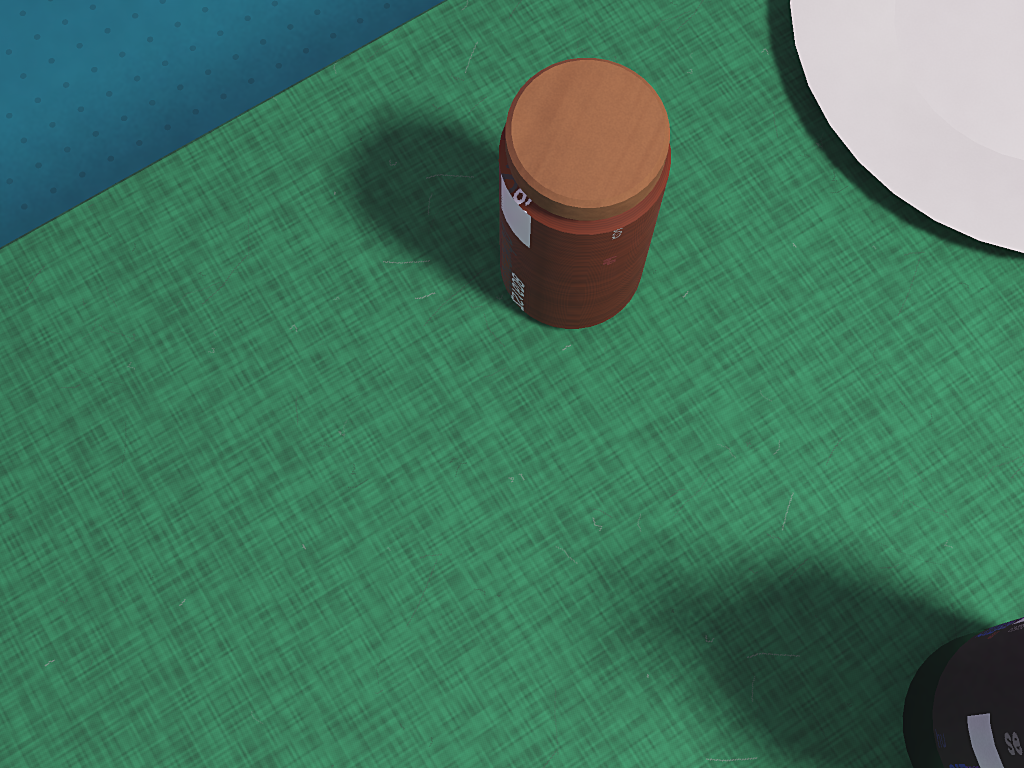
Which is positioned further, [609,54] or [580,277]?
[609,54]

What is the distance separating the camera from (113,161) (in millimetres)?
1564

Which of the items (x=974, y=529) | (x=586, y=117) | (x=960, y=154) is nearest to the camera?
(x=586, y=117)

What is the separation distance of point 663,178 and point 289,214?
19.0cm

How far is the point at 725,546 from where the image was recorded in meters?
0.56

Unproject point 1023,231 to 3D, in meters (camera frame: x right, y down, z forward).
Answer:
(0.216, -0.064, 0.586)

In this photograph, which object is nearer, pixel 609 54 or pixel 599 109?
pixel 599 109

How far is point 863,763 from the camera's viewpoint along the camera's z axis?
21.34 inches

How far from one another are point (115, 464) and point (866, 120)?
0.35 metres

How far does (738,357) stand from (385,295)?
0.15 m

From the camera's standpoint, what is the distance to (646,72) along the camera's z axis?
2.043 feet

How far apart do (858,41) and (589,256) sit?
20.0cm

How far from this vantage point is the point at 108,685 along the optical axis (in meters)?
0.55

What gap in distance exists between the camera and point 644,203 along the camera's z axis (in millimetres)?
483

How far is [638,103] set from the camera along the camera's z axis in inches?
18.64

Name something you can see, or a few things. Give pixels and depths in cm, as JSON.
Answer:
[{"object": "jar", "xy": [580, 190], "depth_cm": 46.5}]

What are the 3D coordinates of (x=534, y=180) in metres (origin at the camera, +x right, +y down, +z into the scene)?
(0.008, -0.068, 0.466)

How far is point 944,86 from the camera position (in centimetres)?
61.7
